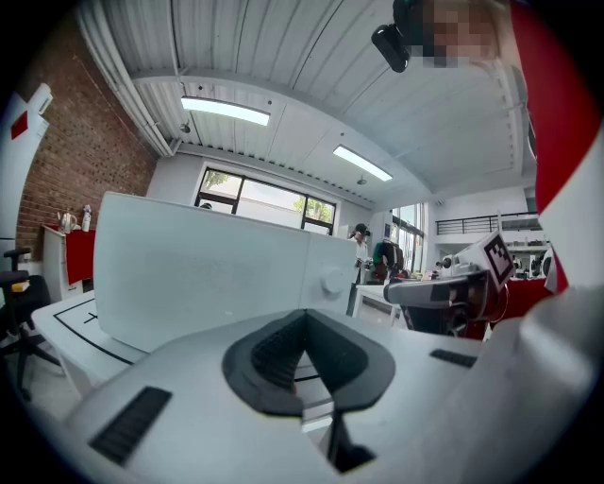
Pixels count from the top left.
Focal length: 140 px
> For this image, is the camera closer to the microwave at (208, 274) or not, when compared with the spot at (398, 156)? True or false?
true
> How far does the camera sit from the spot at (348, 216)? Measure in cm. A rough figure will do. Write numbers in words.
three hundred ninety-nine centimetres
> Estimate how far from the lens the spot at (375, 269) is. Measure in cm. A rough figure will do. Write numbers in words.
four hundred fifteen centimetres
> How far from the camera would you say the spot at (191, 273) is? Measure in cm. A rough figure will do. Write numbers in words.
nineteen centimetres
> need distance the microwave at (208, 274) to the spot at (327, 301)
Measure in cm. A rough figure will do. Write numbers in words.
twenty centimetres
